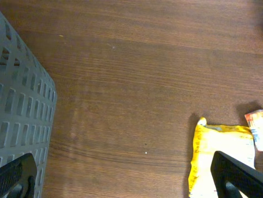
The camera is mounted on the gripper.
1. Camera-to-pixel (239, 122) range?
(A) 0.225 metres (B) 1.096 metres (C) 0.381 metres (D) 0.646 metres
(C) 0.381 metres
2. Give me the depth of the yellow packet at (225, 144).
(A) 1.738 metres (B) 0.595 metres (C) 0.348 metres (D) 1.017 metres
(C) 0.348 metres
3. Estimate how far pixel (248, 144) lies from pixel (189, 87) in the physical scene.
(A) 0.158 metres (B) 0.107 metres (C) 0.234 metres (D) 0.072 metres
(A) 0.158 metres
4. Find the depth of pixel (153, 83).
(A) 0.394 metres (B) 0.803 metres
(A) 0.394 metres
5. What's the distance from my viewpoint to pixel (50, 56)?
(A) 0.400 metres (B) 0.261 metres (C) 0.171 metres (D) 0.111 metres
(A) 0.400 metres
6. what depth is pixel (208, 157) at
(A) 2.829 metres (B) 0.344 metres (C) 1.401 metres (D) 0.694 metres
(B) 0.344 metres
